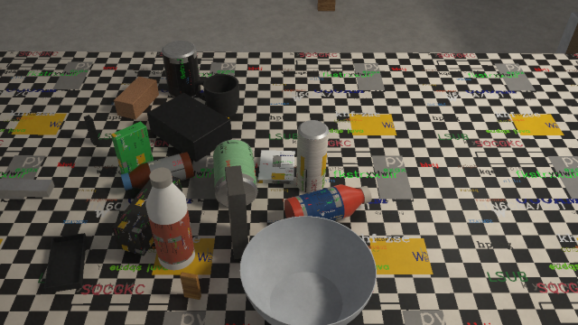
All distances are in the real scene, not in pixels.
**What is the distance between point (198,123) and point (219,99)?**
~85 mm

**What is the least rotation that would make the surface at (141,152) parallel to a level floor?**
~90 degrees

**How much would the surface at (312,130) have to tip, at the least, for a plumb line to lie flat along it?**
~90 degrees

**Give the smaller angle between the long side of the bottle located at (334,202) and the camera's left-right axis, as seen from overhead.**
~21 degrees

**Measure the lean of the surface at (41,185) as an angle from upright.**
~90 degrees

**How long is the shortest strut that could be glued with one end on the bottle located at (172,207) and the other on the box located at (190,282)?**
~48 mm

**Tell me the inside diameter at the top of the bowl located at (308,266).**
~188 mm

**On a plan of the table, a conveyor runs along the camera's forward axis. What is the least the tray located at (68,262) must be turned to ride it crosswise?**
~78 degrees

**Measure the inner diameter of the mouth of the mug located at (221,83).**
~66 mm

